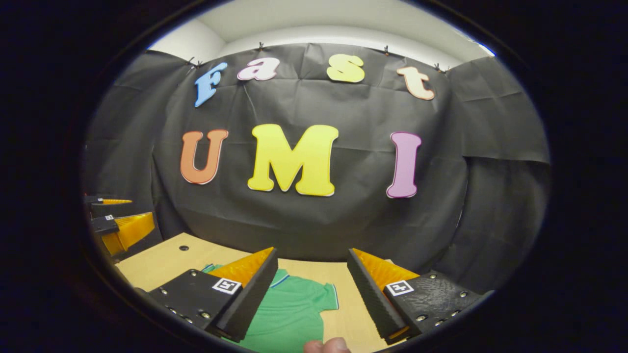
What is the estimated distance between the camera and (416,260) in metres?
0.596

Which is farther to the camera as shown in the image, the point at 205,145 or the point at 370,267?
the point at 205,145

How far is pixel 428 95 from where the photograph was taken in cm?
57.9

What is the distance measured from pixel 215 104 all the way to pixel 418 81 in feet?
3.759

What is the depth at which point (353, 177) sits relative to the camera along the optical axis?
595 mm

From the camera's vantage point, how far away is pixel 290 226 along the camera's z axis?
1.978 feet

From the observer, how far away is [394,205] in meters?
0.588

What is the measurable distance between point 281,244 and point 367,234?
1.216 feet

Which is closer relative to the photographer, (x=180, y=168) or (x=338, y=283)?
(x=338, y=283)

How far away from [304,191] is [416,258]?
0.704 meters

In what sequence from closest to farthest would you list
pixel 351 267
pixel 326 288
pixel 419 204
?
pixel 351 267 < pixel 326 288 < pixel 419 204

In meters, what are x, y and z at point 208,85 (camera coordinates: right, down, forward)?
(-0.643, -0.659, 0.604)

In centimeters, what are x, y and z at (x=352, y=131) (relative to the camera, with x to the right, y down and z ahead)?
(15.4, -22.8, 60.0)

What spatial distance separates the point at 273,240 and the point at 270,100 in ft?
2.327

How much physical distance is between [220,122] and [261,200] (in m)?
0.464

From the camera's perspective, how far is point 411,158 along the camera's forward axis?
0.575 metres

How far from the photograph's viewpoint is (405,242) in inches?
23.50

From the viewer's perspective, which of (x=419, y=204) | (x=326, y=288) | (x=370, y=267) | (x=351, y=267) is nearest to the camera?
(x=370, y=267)

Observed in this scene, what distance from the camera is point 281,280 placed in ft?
1.466

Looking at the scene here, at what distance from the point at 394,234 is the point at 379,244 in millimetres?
81

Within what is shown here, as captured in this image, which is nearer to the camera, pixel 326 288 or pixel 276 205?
pixel 326 288

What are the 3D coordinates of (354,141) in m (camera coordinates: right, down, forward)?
(0.161, -0.179, 0.597)

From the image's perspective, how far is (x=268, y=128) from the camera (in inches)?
23.94
